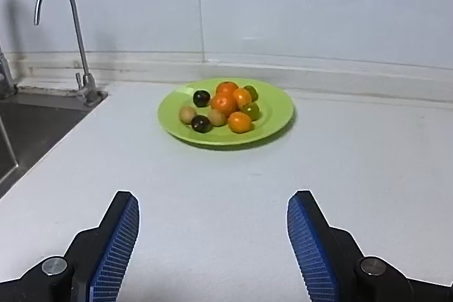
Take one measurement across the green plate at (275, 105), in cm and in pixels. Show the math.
Actual size: about 21.9 cm
Edges: (157, 112), (293, 112)
Apparent size = 293 - 157 = 136 px
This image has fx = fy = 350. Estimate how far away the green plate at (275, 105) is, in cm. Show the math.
Distance from the camera = focal length * actual size / apparent size = 350 * 21.9 / 136 = 56.4 cm
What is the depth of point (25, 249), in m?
0.334
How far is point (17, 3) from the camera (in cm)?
75.1
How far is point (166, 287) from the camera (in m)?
0.298
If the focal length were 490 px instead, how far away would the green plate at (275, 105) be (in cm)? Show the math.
Distance from the camera = focal length * actual size / apparent size = 490 * 21.9 / 136 = 78.9 cm
